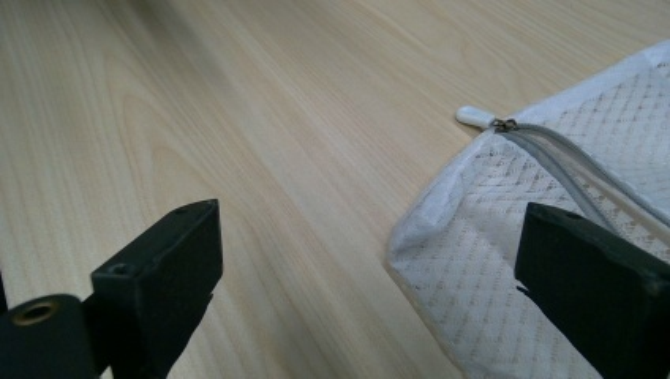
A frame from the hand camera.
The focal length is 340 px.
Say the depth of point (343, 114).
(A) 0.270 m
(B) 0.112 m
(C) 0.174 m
(C)
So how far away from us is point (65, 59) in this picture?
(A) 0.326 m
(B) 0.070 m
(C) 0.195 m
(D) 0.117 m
(C)
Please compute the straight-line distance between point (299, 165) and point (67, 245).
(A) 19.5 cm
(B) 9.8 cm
(B)
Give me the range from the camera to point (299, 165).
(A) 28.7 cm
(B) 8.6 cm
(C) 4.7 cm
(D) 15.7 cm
(D)
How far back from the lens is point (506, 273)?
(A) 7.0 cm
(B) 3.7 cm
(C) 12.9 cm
(C)
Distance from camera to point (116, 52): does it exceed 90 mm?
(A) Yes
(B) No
(A)
